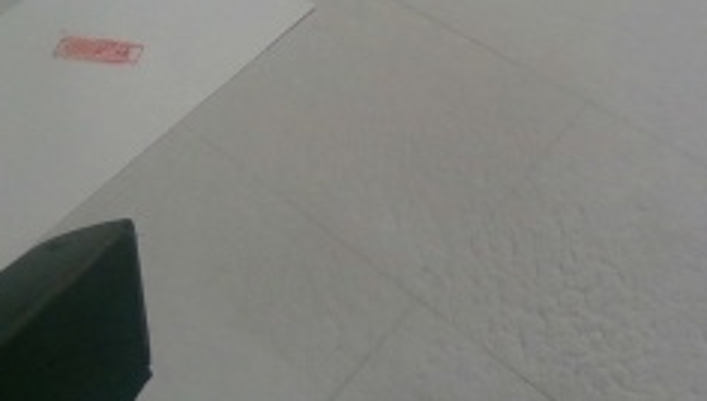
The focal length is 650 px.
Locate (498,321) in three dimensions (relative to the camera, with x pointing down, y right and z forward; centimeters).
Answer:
(3.4, 4.1, 18.1)

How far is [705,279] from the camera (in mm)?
178

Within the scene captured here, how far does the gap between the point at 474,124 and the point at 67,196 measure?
0.453 feet

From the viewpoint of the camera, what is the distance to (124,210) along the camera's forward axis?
21.8 cm

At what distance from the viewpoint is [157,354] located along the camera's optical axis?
19.0cm

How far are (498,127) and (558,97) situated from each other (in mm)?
25

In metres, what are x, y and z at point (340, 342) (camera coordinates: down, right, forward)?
(0.040, -0.003, 0.184)

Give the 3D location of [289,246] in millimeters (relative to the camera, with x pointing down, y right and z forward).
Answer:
(14, -19, 203)

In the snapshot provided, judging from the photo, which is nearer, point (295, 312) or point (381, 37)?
point (295, 312)

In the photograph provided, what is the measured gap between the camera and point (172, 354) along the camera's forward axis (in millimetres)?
189

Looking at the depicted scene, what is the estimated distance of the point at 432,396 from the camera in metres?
0.173

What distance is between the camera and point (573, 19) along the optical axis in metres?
0.237

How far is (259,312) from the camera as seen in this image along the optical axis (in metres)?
0.193

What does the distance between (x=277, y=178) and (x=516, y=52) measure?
0.318 ft

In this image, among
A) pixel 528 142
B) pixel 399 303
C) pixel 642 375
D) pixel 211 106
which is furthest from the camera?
pixel 211 106

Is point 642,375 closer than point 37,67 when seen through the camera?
Yes

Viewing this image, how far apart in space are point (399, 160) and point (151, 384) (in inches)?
3.96

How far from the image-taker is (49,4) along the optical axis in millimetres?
277

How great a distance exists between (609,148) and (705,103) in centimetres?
3.9

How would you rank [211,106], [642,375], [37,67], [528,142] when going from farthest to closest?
[37,67] > [211,106] > [528,142] > [642,375]

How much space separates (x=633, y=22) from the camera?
0.762 feet

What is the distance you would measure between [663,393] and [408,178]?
97 mm
